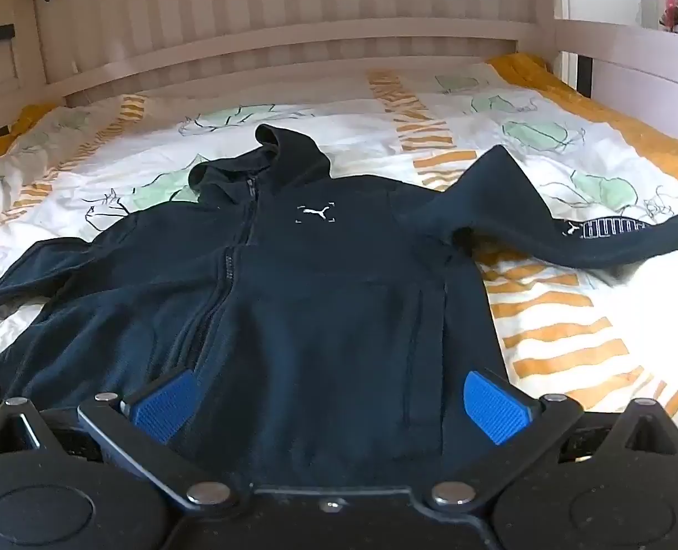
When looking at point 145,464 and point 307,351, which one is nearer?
point 145,464

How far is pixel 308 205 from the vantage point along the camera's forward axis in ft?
1.620

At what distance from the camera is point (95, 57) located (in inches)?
46.36

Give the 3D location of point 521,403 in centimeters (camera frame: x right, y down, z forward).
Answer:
(4.5, 3.2, 9.2)

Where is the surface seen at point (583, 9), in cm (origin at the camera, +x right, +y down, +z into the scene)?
(87.3, -94.2, 105.4)

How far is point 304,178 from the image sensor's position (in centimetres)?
53.5

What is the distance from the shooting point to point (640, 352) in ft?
0.774

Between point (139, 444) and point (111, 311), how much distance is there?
0.327 metres

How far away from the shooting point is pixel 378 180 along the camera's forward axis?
1.695 ft

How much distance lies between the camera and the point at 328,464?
0.697 ft

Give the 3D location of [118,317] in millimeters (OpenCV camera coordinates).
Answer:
(-201, 38, 339)

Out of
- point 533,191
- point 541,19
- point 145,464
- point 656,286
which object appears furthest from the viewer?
point 541,19

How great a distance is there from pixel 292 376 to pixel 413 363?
0.263 feet

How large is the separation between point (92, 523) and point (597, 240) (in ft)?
1.415

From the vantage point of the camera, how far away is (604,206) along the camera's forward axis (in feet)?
1.367

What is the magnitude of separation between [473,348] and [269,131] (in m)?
0.458

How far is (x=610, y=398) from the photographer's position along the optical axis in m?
0.217

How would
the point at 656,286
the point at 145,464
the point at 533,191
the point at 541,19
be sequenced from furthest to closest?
the point at 541,19, the point at 533,191, the point at 656,286, the point at 145,464

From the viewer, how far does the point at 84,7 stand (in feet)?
3.492

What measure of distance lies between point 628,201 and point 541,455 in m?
0.520

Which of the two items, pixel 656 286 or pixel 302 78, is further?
pixel 302 78

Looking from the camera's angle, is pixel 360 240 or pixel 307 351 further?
pixel 360 240
